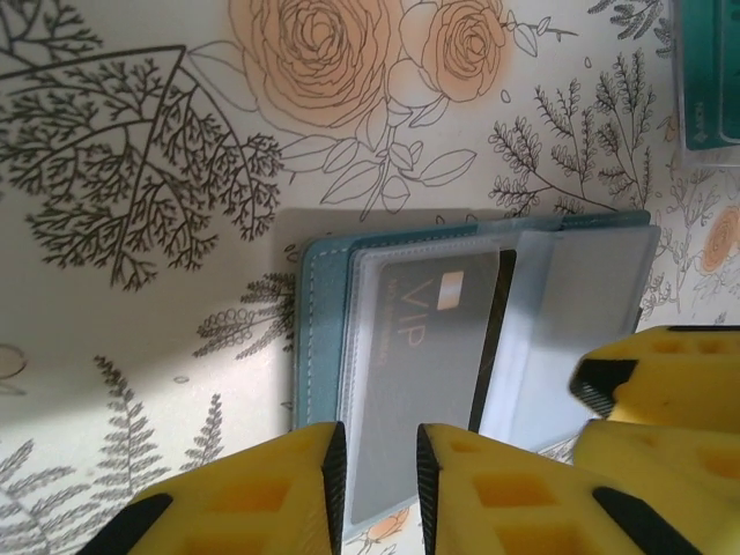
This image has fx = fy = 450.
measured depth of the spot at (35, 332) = 85 mm.
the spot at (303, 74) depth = 96 mm.
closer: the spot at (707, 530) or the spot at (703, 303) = The spot at (707, 530).
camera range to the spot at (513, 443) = 175 mm.
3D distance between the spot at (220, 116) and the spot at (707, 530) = 126 mm.
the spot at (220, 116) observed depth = 90 mm.
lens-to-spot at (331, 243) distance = 107 mm.
